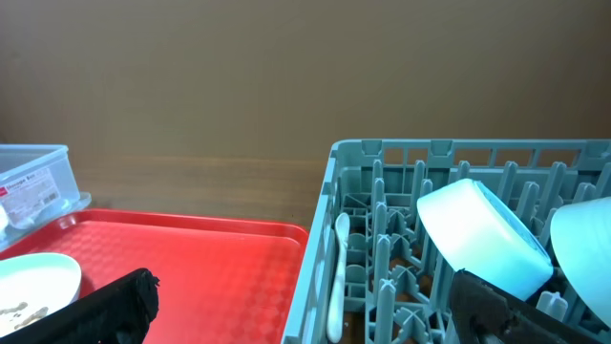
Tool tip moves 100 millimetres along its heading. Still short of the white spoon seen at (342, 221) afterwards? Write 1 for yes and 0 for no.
1
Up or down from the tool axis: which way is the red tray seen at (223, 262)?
For pointing at the red tray seen at (223, 262), the required vertical shift in the gripper frame is down.
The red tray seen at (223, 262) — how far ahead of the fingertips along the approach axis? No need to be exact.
The fingertips would come level with the red tray seen at (223, 262) after a forward move of 232 millimetres.
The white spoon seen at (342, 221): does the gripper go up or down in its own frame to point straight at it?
For pointing at the white spoon seen at (342, 221), the required vertical shift in the end effector's frame is down.
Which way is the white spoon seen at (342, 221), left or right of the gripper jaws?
The white spoon seen at (342, 221) lies to the gripper's right.
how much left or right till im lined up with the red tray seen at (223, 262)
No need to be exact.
The arm's lateral step to align the jaws with the red tray seen at (223, 262) is 100 millimetres left.
